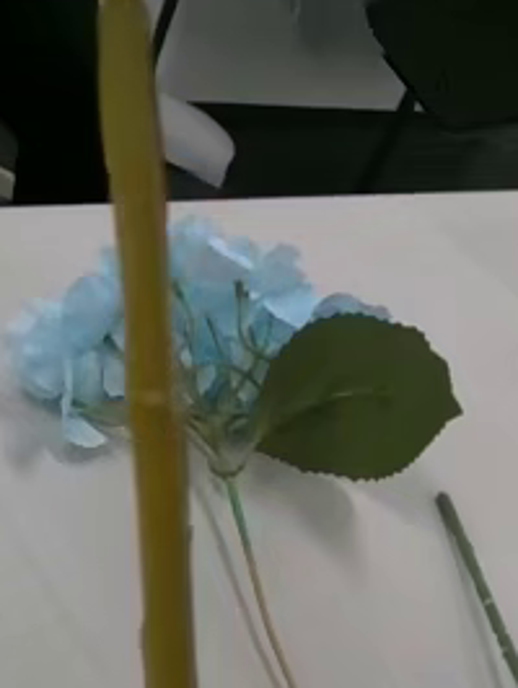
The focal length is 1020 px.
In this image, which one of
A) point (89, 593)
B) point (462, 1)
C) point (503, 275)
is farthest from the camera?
point (503, 275)

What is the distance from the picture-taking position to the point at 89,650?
366 mm

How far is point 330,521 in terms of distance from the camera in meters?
0.48

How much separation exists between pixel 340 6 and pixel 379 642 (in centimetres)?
261.6

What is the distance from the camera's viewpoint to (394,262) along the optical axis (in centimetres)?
73.1

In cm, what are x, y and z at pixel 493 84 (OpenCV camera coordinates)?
(2.7, -3.0, 11.8)

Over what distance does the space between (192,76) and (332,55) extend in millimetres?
473

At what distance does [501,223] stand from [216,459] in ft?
1.59

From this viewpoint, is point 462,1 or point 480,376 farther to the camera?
point 480,376

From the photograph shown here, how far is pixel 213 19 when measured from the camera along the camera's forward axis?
258.6 cm

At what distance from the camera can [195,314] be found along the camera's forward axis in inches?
18.53

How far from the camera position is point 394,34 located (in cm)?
12.7

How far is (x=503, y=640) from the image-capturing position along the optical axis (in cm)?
44.9

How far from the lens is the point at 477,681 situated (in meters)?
0.43

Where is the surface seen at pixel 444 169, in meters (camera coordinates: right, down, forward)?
(0.560, -0.532, 3.136)

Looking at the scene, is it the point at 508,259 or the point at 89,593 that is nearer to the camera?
the point at 89,593

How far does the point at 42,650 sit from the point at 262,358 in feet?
0.56
